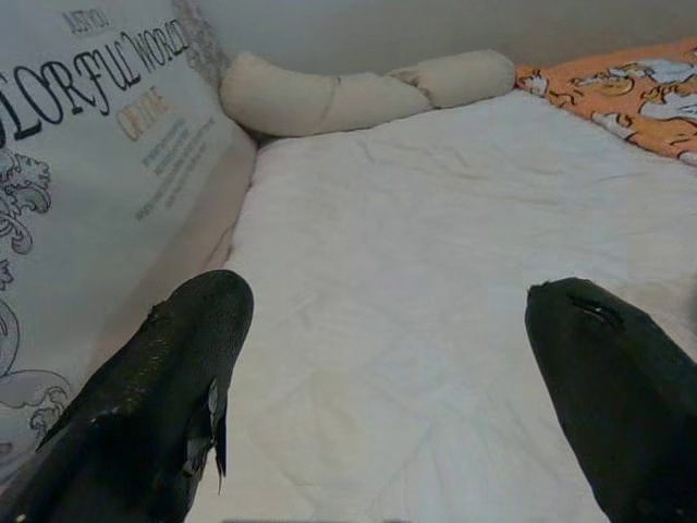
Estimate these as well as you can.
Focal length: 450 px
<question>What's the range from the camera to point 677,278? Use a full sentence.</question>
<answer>In this image, the depth of point 677,278 is roughly 473 millimetres.</answer>
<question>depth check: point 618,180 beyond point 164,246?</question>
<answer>yes</answer>
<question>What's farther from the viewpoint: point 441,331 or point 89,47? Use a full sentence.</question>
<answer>Of point 441,331 and point 89,47, the camera is farther from point 89,47.</answer>
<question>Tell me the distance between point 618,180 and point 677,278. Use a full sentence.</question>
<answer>The direct distance between point 618,180 and point 677,278 works out to 242 millimetres.</answer>
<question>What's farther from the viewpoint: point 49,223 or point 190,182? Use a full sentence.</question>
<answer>Of the pair point 49,223 and point 190,182, the one farther out is point 190,182.</answer>
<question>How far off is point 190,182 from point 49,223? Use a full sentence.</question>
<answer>As the crow flies, point 49,223 to point 190,182 is 314 millimetres.</answer>
